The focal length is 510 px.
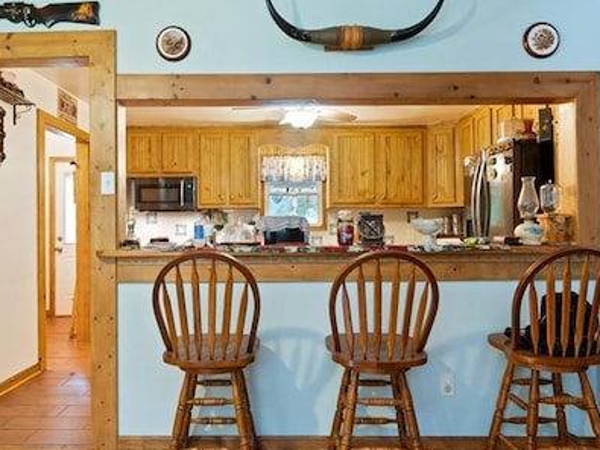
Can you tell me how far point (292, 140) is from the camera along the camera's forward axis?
572cm

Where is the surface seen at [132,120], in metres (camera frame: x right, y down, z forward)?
(-1.77, -1.10, 5.36)

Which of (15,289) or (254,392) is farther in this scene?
(15,289)

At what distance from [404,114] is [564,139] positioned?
106 inches

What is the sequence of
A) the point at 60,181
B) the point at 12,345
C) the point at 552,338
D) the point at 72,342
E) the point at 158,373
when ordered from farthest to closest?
the point at 60,181, the point at 72,342, the point at 12,345, the point at 158,373, the point at 552,338

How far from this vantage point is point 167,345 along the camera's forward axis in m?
2.00

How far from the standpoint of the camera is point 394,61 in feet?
8.51

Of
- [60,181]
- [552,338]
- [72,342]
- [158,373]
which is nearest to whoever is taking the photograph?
[552,338]

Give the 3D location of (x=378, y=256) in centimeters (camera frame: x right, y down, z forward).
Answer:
(29, 12, 192)

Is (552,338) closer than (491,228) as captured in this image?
Yes

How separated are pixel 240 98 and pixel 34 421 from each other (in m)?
2.13

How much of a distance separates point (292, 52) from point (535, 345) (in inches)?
67.2

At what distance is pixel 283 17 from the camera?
2559mm

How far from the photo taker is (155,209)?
5.40 metres

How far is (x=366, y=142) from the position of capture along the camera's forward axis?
5731 millimetres

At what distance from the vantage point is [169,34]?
251 centimetres

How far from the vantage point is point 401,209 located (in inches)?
232

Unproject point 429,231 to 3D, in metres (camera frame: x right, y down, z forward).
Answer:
(0.65, 0.04, 2.68)

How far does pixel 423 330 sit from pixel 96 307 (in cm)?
151

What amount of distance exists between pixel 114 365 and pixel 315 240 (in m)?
3.41

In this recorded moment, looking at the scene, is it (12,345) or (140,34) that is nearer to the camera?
(140,34)

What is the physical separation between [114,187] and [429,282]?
1527mm

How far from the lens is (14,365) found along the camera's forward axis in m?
3.46
